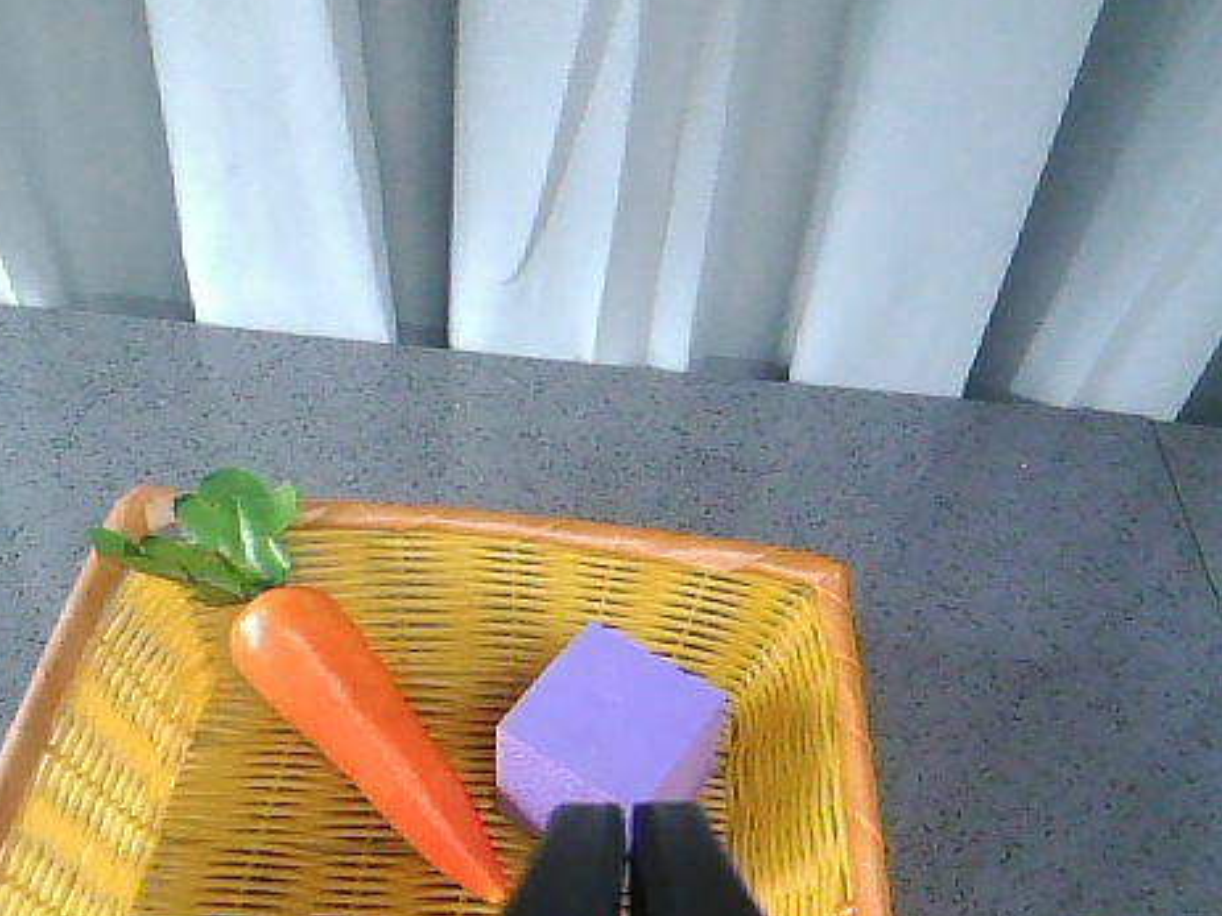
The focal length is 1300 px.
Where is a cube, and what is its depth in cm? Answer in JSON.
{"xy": [613, 724], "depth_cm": 45.6}
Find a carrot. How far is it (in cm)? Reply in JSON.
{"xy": [302, 653], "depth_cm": 46.5}
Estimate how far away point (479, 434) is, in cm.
64.0
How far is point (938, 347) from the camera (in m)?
0.676
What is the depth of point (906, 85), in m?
0.563
